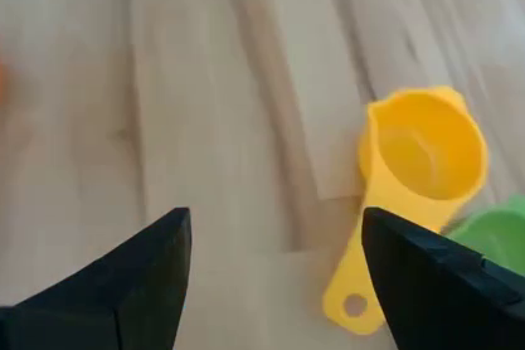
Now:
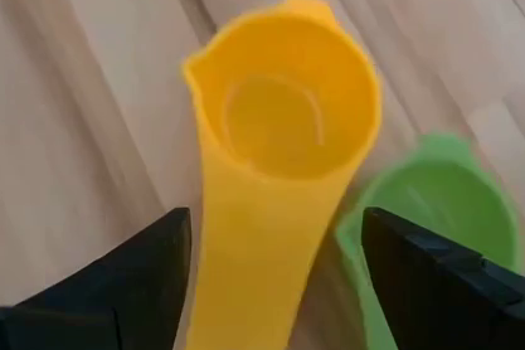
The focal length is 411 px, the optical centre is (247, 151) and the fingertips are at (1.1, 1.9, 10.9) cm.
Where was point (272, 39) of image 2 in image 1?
[419, 108]
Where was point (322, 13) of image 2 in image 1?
[458, 100]
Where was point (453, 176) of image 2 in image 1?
[523, 228]
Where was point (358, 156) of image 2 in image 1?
[465, 195]
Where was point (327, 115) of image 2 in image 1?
[443, 169]
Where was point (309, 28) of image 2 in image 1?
[444, 107]
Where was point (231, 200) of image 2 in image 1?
[386, 197]
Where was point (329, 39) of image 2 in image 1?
[456, 117]
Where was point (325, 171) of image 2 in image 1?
[441, 199]
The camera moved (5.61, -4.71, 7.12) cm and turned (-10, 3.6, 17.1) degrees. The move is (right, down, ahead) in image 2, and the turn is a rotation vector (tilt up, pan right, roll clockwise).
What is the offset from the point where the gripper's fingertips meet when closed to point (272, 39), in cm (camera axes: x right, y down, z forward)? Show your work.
In image 1: (419, 108)
Lens distortion: small
With the camera's turn undone = (419, 108) rotated by (10, -3.6, -17.1) degrees = (365, -11)
Shift in x = 365 − 272 = 93 px
Pixels from centre = 365 − 247 = 118 px
Depth = (focal length × move right − pixels from centre × move ahead) / shift = (411 × 5.61 − 118 × 7.12) / 93 = (2305.71 − 840.16) / 93 = 1465.55 / 93 = 15.8 cm
Right of the camera = (x − centre x) × depth / focal length = (272 − 247) × 15.8 / 411 = 1.0 cm
Down from the camera = (y − centre y) × depth / focal length = (39 − 151) × 15.8 / 411 = -4.3 cm
Offset = (right, down, depth) − fingertips = (1.0, -4.3, 15.8) − (1.1, 1.9, 10.9) = (-0.1, -6.2, 4.9) cm
If I closed now, would that point be between the fingertips? no
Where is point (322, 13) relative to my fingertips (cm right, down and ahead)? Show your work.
In image 1: (458, 100)
Lens distortion: small
With the camera's turn undone = (458, 100) rotated by (10, -3.6, -17.1) degrees = (401, -30)
Shift in x = 401 − 322 = 79 px
Pixels from centre = 401 − 247 = 154 px
Depth = (focal length × move right − pixels from centre × move ahead) / shift = (411 × 5.61 − 154 × 7.12) / 79 = (2305.71 − 1096.48) / 79 = 1209.23 / 79 = 15.3 cm
Right of the camera = (x − centre x) × depth / focal length = (322 − 247) × 15.3 / 411 = 2.8 cm
Down from the camera = (y − centre y) × depth / focal length = (13 − 151) × 15.3 / 411 = -5.1 cm
Offset = (right, down, depth) − fingertips = (2.8, -5.1, 15.3) − (1.1, 1.9, 10.9) = (1.7, -7.0, 4.4) cm
If I closed now, would that point be between the fingertips? no
